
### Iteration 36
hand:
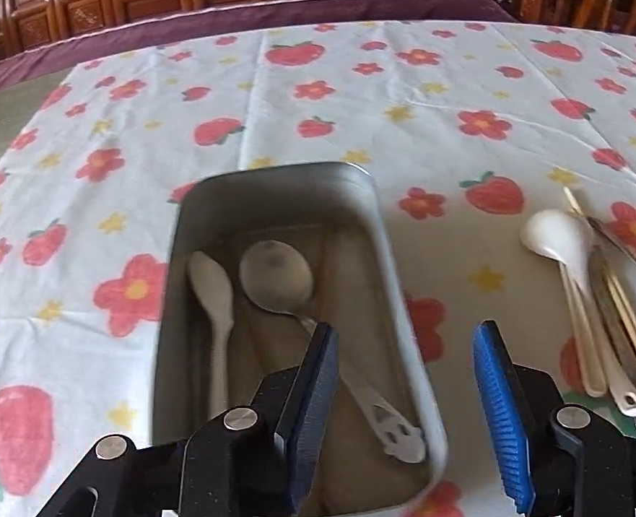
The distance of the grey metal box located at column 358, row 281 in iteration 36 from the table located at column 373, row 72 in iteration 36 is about 0.307 metres.
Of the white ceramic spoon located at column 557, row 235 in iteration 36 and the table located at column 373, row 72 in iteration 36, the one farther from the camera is the table.

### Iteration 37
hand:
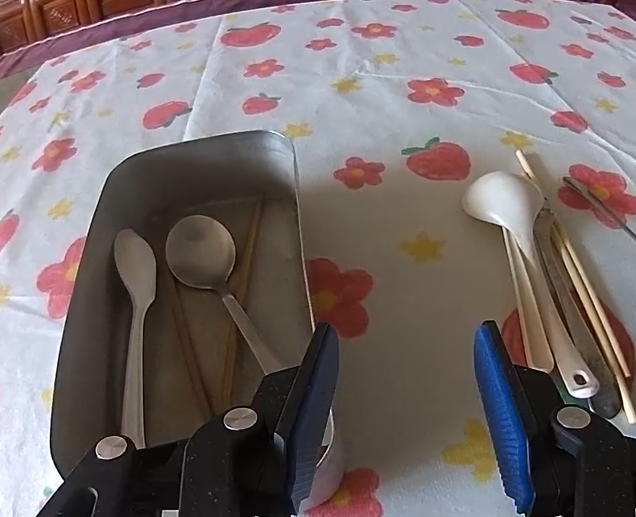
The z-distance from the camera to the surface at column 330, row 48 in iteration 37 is 0.462 metres.

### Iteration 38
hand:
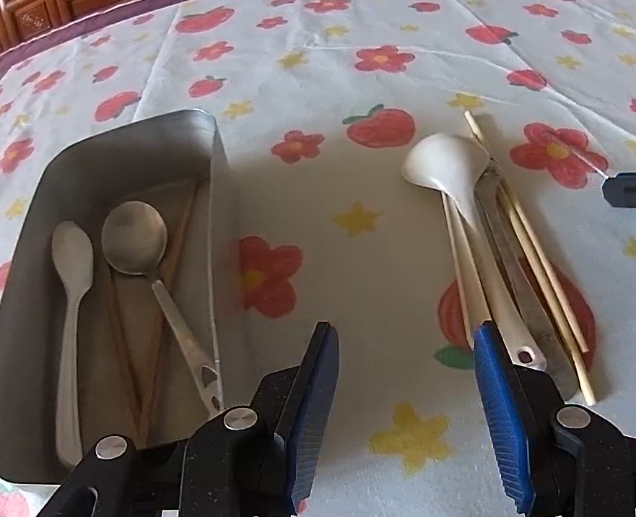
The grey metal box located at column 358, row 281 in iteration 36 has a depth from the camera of 0.282 metres.
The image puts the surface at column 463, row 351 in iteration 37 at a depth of 0.215 metres.
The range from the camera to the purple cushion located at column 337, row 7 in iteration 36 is 0.978 metres.
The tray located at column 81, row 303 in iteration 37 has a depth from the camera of 0.202 metres.
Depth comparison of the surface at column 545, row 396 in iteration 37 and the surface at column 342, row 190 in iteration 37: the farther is the surface at column 342, row 190 in iteration 37.
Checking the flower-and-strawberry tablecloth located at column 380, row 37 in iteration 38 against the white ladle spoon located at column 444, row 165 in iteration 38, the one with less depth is the white ladle spoon.
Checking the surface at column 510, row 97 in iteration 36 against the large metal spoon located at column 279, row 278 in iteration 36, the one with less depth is the large metal spoon located at column 279, row 278 in iteration 36.
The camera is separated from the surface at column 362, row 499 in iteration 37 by 0.175 metres.
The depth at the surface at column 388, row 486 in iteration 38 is 0.161 metres.
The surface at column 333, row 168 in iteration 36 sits 0.279 metres from the camera.
